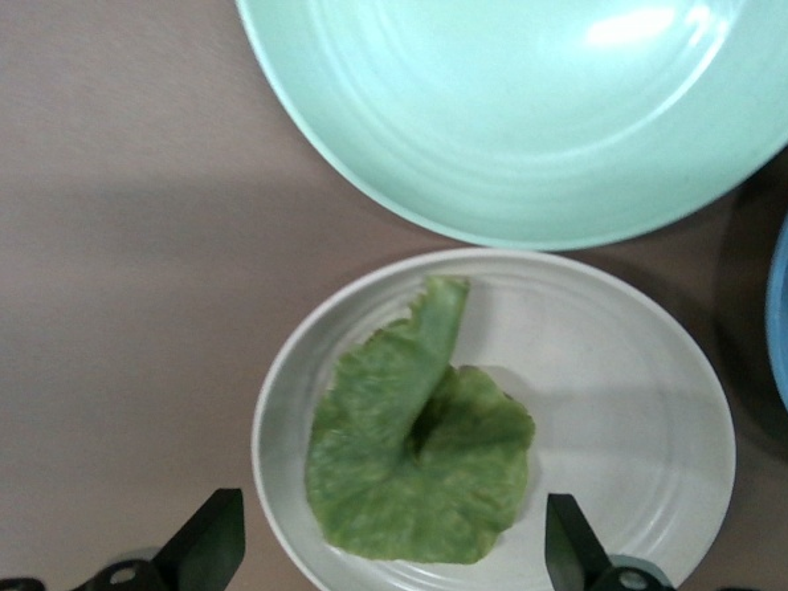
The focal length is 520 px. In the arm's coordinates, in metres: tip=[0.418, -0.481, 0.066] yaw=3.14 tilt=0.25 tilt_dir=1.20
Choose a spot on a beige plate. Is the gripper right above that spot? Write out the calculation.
Beige plate: pixel (636, 424)
Where the gripper would land: (415, 428)
Error right in the picture ≈ 0.094 m
Error up in the picture ≈ 0.000 m
Picture right, in the arm's axes = (cos(yaw), sin(yaw)) = (cos(3.14), sin(3.14)) = (-1.000, 0.002)
Picture up, in the arm's axes = (-sin(yaw), cos(yaw)) = (-0.002, -1.000)
Move = error right · picture right + error up · picture up = 0.094 · (-1.000, 0.002) + 0.000 · (-0.002, -1.000) = (-0.094, 0.000) m
Goal = tip + move = (0.418, -0.481) + (-0.094, 0.000) = (0.324, -0.481) m
Distance to move = √((-0.094)² + 0.000²) = 0.094 m
Lined up (within 0.02 m)? 0.094 ≥ 0.02, so no
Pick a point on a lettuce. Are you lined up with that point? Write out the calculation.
Lettuce: pixel (417, 457)
Where the gripper would land: (415, 428)
Error right in the picture ≈ 0.000 m
Error up in the picture ≈ -0.017 m
Picture right, in the arm's axes = (cos(yaw), sin(yaw)) = (cos(3.14), sin(3.14)) = (-1.000, 0.002)
Picture up, in the arm's axes = (-sin(yaw), cos(yaw)) = (-0.002, -1.000)
Move = error right · picture right + error up · picture up = 0.000 · (-1.000, 0.002) + (-0.017) · (-0.002, -1.000) = (0.000, 0.017) m
Goal = tip + move = (0.418, -0.481) + (0.000, 0.017) = (0.418, -0.464) m
Distance to move = √(0.000² + 0.017²) = 0.017 m
Lined up (within 0.02 m)? 0.017 < 0.02, so yes
